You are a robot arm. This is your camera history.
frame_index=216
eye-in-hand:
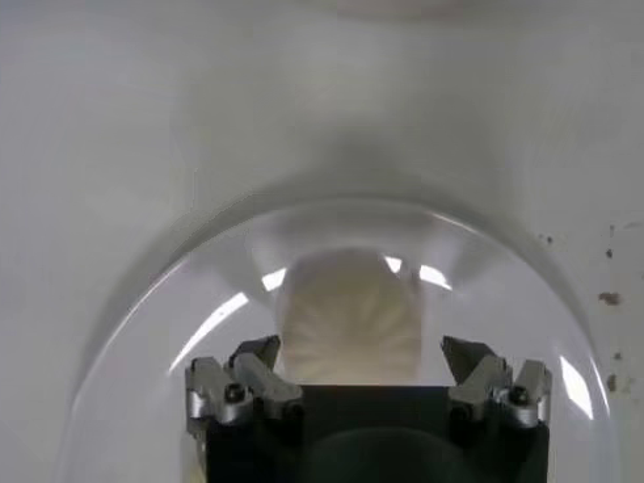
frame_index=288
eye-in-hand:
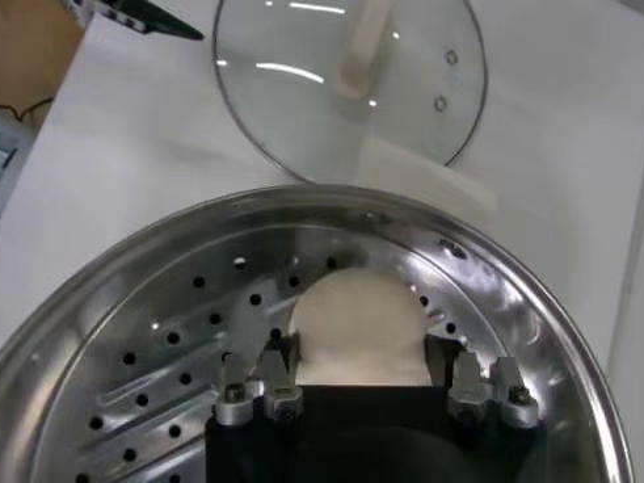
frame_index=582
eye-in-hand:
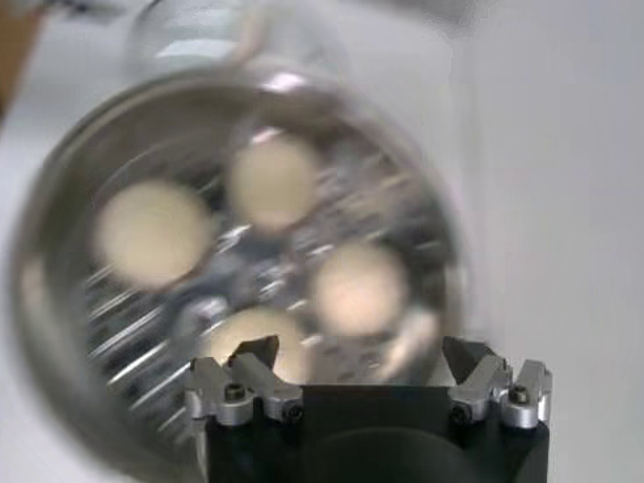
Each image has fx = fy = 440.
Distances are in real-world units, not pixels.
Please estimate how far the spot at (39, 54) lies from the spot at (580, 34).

70.9 cm

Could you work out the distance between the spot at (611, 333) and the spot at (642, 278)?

11.2 cm

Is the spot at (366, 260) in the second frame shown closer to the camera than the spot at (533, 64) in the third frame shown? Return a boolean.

True

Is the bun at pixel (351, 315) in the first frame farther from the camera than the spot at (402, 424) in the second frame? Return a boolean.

True

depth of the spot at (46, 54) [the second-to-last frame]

109.3 cm

